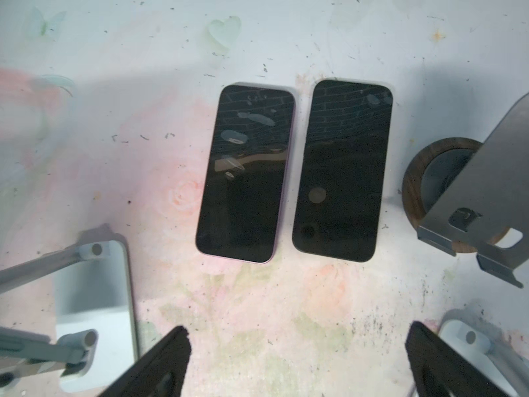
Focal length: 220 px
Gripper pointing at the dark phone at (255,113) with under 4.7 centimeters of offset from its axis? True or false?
false
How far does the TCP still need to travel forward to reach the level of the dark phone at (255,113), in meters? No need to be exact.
0.16 meters
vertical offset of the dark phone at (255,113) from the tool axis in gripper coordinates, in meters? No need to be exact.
up 0.07 meters
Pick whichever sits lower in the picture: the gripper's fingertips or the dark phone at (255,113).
the gripper's fingertips
